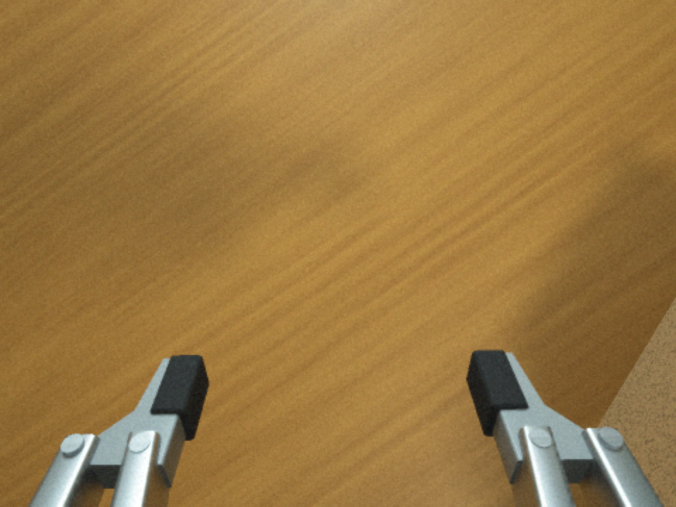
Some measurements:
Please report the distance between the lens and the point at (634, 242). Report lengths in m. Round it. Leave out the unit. 0.21
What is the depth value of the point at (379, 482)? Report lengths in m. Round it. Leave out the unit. 0.21
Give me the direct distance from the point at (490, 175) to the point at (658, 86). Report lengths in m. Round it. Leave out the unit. 0.09
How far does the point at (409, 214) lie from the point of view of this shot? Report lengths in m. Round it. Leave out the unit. 0.21
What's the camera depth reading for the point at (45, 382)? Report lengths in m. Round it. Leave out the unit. 0.22
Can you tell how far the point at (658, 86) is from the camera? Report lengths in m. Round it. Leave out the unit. 0.21
